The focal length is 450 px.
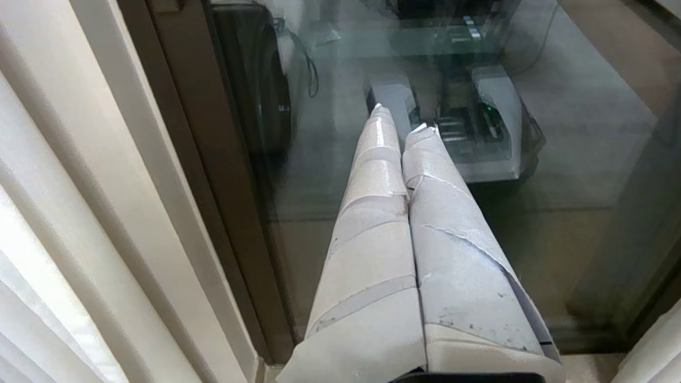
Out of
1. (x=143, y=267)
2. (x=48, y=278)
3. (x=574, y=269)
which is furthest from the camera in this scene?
(x=574, y=269)

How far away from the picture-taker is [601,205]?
79.5 cm

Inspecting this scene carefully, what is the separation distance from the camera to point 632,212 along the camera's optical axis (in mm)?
789

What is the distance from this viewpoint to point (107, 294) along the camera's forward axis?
22.61 inches

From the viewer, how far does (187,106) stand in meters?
0.59

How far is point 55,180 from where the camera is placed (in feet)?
1.54

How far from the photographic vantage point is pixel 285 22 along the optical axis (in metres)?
0.54

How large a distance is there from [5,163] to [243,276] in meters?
0.49

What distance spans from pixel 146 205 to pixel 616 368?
1133 mm

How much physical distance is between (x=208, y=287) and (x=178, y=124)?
293 millimetres

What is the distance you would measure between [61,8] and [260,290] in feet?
2.01

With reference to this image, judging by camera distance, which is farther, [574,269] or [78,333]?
[574,269]

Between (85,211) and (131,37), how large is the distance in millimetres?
201

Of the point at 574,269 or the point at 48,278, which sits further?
the point at 574,269

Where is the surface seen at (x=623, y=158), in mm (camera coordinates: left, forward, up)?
(-466, 713, 54)

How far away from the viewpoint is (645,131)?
26.36 inches

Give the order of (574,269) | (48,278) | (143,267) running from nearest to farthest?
(48,278) < (143,267) < (574,269)

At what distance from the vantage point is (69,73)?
1.485 ft

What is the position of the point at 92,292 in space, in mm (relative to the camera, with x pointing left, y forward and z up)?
(296, 555, -121)

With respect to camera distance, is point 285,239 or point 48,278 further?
point 285,239

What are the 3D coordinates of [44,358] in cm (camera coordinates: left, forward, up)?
(37.2, 58.7, -21.1)

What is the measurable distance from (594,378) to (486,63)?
90.7cm

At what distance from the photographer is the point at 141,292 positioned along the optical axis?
62.9cm
